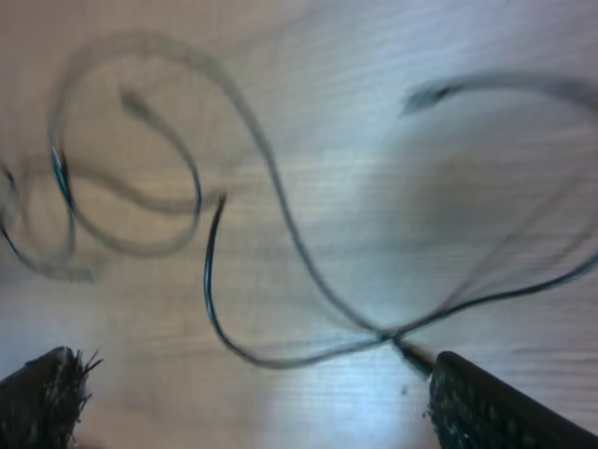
<question>Tell me the distance between the camera and the spot at (283, 181). Tell me briefly.</question>
<answer>Looks like 35.1 cm.</answer>
<question>How far off is the spot at (261, 220) from whoever took this picture? Tell me briefly.</question>
<answer>I'd say 36.7 cm.</answer>
<question>The spot at (472, 48) is how far from the camera? Tell me briefly.</question>
<answer>Roughly 28.8 cm.</answer>
